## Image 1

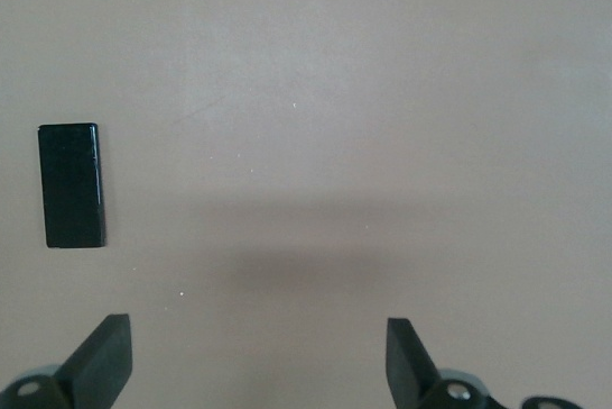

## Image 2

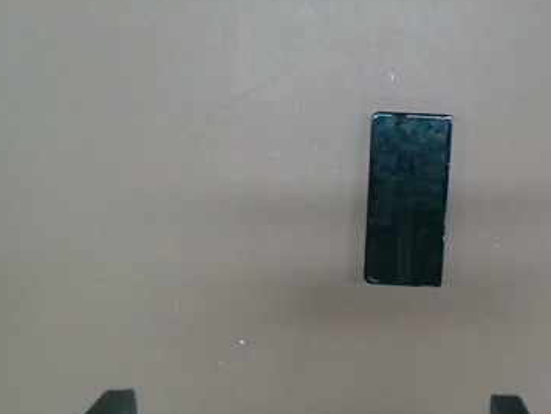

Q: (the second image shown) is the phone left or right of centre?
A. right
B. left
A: A
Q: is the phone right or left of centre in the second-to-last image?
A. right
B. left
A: B
